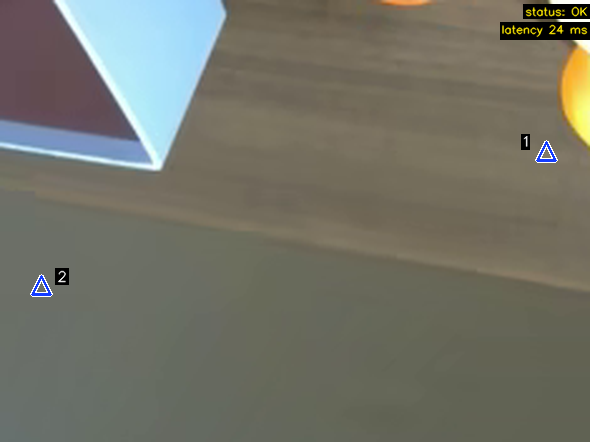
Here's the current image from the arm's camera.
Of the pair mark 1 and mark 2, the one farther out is mark 2.
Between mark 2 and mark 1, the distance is 16 inches.
